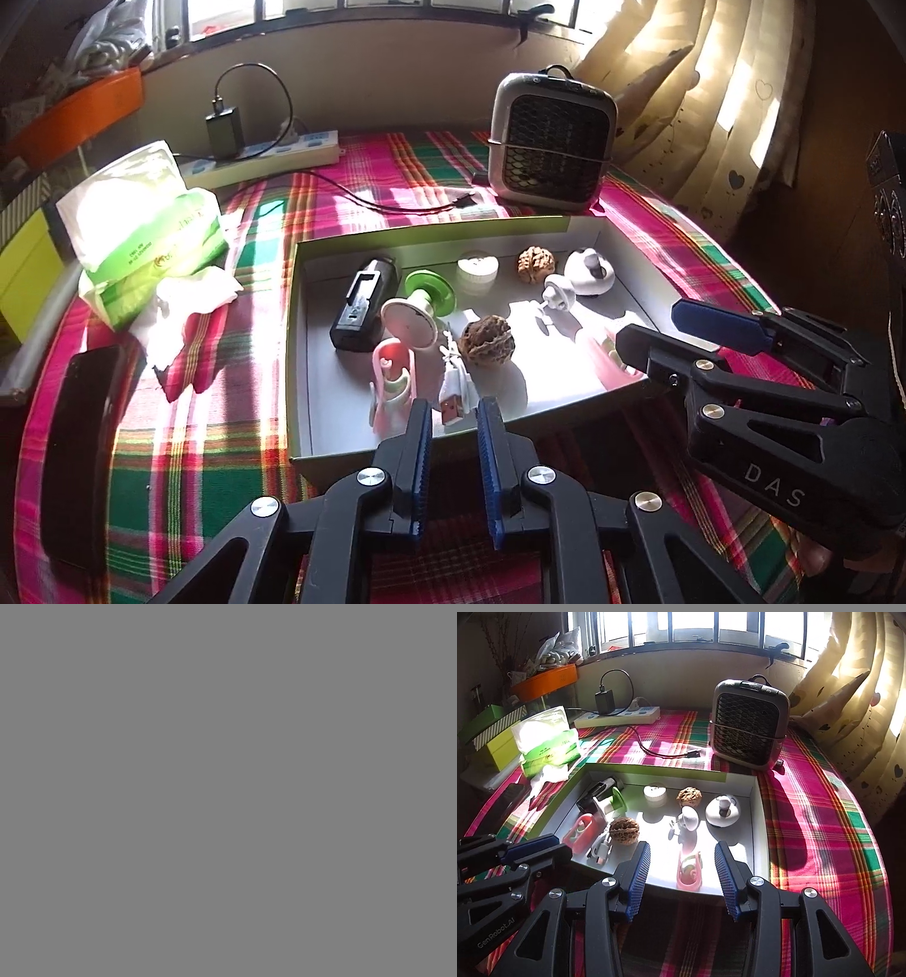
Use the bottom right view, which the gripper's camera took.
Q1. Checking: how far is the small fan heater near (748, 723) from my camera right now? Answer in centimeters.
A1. Somewhere near 23.9 centimeters.

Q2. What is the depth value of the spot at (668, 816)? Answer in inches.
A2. Its depth is about 8.5 inches.

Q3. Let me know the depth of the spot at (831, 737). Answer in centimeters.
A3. I'd estimate 40.5 centimeters.

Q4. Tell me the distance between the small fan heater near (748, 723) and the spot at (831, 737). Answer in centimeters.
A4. 40.0 centimeters or so.

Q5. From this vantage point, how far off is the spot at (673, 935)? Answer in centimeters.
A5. That's 12.1 centimeters.

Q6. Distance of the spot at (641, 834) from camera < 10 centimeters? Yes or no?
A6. No.

